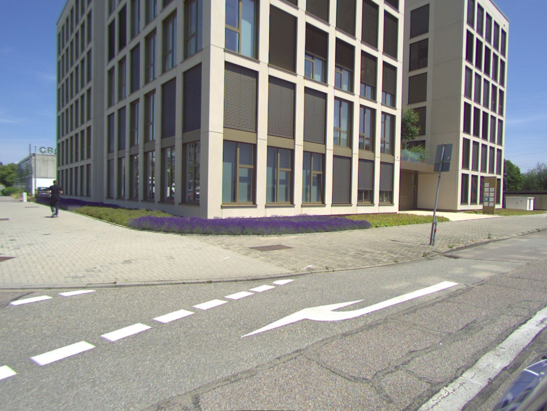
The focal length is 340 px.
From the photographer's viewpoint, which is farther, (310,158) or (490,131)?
(490,131)

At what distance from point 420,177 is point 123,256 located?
3530cm

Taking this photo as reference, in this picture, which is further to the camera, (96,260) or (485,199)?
(485,199)

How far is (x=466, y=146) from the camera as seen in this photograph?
3540 centimetres

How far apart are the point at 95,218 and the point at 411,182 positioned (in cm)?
3076

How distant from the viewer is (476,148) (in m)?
37.3

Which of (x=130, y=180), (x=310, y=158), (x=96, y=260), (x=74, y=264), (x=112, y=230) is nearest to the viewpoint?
(x=74, y=264)

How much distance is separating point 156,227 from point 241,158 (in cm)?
635

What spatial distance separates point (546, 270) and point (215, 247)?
8.02m

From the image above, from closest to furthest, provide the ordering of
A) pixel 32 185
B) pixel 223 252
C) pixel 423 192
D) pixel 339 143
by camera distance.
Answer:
pixel 223 252 < pixel 339 143 < pixel 423 192 < pixel 32 185

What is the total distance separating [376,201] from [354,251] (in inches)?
595

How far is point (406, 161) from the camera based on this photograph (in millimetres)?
30505

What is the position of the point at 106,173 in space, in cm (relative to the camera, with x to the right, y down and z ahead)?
(-1374, -253, 2743)

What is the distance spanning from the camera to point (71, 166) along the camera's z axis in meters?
37.4

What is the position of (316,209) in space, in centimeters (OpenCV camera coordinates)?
(252, 20, 2018)

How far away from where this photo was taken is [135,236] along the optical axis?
11.0 m

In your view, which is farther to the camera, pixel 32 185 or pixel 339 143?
pixel 32 185

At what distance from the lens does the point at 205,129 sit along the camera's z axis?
604 inches

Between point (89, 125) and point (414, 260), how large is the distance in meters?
31.0

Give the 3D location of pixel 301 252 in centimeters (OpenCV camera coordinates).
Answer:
(77, 127, 955)

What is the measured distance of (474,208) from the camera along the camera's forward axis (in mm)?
37120

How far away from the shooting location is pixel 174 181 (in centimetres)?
1770

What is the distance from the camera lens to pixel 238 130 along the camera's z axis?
1635 cm
